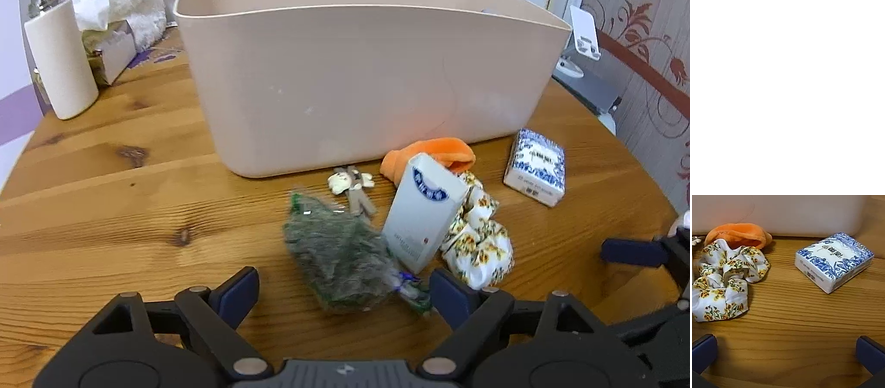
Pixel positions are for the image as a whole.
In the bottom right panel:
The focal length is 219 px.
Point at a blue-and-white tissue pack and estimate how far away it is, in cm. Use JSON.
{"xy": [833, 260], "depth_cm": 18.7}
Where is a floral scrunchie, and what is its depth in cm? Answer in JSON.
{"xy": [727, 277], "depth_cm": 17.3}
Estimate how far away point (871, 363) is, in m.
0.11
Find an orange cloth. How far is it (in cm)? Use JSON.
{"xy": [738, 234], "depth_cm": 19.7}
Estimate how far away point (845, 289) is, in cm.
19.5
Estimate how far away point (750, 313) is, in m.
0.17
